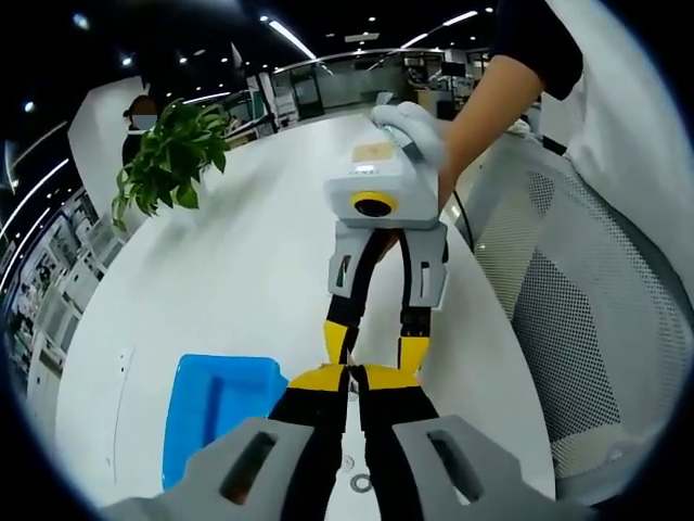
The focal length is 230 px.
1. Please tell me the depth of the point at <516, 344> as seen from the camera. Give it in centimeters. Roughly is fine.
Maybe 18 centimeters.
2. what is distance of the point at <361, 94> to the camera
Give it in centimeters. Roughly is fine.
That's 448 centimeters.
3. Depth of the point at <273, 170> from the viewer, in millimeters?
693 millimeters.
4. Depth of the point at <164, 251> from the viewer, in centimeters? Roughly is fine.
47 centimeters, roughly.
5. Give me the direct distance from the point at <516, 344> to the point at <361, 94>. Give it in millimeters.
5935 millimeters
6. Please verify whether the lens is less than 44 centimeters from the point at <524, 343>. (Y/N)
Y
